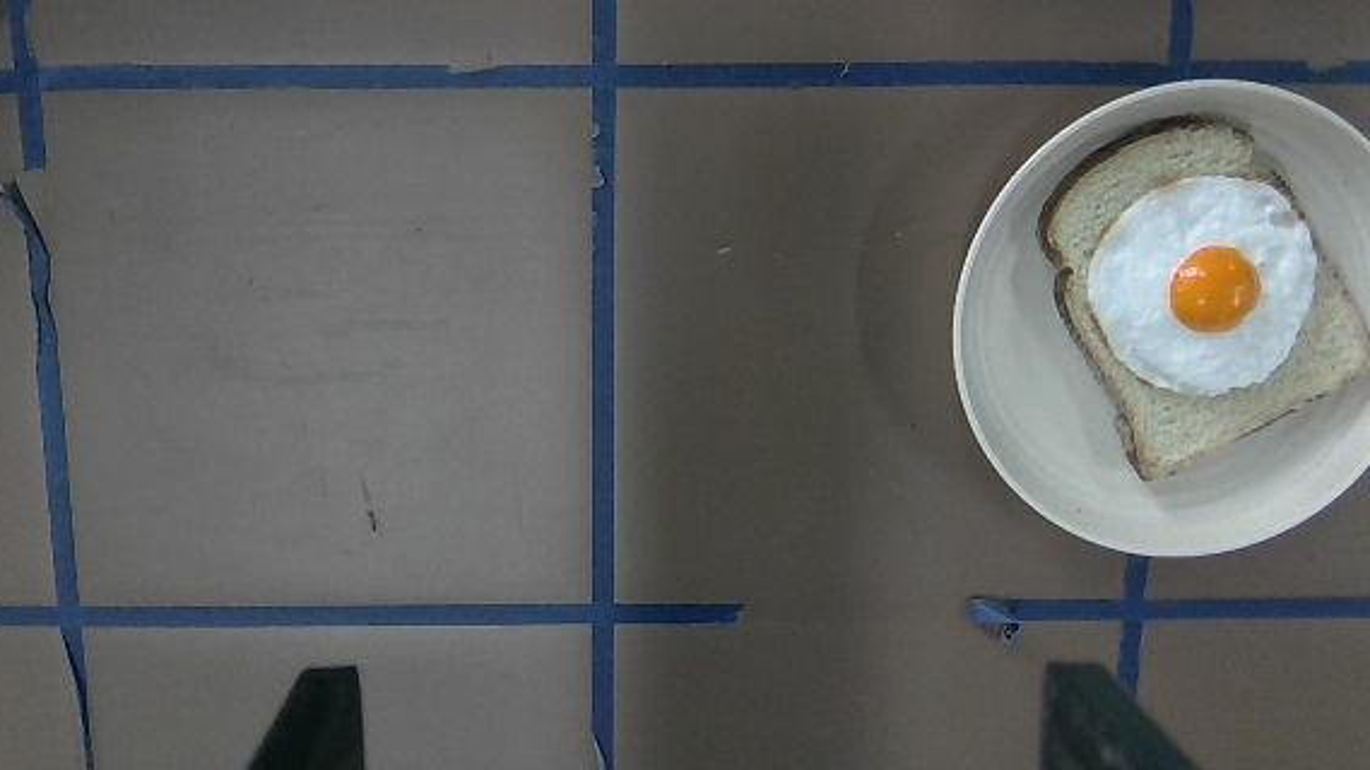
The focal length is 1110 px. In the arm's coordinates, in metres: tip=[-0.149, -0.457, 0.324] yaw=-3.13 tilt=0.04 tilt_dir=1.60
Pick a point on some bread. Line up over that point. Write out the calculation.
Bread: at (1168, 431)
Where the gripper would land: (634, 314)
Offset right in the image ≈ 0.226 m
Offset up in the image ≈ -0.051 m
Image right, in the arm's axes = (cos(yaw), sin(yaw)) = (cos(-3.13), sin(-3.13)) = (-1.000, -0.012)
Image up, in the arm's axes = (-sin(yaw), cos(yaw)) = (0.012, -1.000)
Move = offset right × image right + offset up × image up = 0.226 × (-1.000, -0.012) + (-0.051) × (0.012, -1.000) = (-0.227, 0.048) m
Target = tip + move = (-0.149, -0.457) + (-0.227, 0.048) = (-0.376, -0.409) m
Length of the move = √((-0.227)² + 0.048²) = 0.232 m
Lined up already (within 0.02 m)? 0.232 ≥ 0.02, so no
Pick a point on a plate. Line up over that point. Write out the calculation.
Plate: at (1036, 403)
Where the gripper would land: (634, 314)
Offset right in the image ≈ 0.175 m
Offset up in the image ≈ -0.040 m
Image right, in the arm's axes = (cos(yaw), sin(yaw)) = (cos(-3.13), sin(-3.13)) = (-1.000, -0.012)
Image up, in the arm's axes = (-sin(yaw), cos(yaw)) = (0.012, -1.000)
Move = offset right × image right + offset up × image up = 0.175 × (-1.000, -0.012) + (-0.040) × (0.012, -1.000) = (-0.175, 0.038) m
Target = tip + move = (-0.149, -0.457) + (-0.175, 0.038) = (-0.324, -0.419) m
Length of the move = √((-0.175)² + 0.038²) = 0.179 m
Lined up already (within 0.02 m)? 0.179 ≥ 0.02, so no
